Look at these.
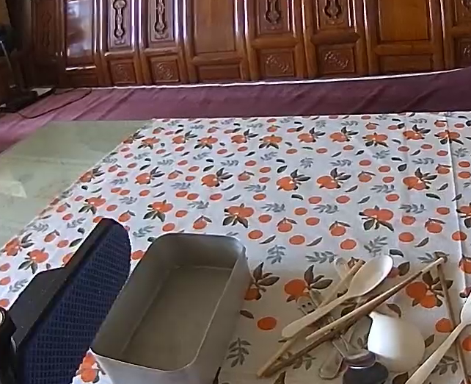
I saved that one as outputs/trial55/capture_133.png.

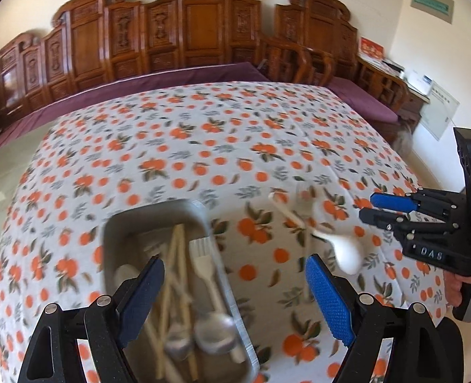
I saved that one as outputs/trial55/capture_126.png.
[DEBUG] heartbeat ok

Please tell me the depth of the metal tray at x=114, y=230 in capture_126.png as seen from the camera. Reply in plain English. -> I'd estimate 0.213 meters.
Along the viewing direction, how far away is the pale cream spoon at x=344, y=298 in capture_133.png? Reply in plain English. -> That's 0.488 meters.
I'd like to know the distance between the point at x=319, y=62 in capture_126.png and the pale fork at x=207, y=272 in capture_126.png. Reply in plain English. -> Around 1.039 meters, point to point.
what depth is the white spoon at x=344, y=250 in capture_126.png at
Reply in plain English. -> The depth is 0.237 meters.
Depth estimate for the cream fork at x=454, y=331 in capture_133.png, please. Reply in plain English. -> Looks like 0.408 meters.
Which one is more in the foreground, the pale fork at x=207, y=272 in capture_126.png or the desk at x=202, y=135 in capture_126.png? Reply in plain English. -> Should be the pale fork.
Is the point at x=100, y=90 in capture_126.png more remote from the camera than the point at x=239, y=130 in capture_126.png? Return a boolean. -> True
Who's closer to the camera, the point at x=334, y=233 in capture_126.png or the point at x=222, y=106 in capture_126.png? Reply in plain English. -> The point at x=334, y=233 in capture_126.png is nearer the lens.
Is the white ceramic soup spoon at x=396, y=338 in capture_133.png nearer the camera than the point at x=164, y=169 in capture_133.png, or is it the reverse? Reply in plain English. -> The white ceramic soup spoon at x=396, y=338 in capture_133.png.
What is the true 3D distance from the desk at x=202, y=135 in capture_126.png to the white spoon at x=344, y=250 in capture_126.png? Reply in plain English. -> I get 0.327 meters.
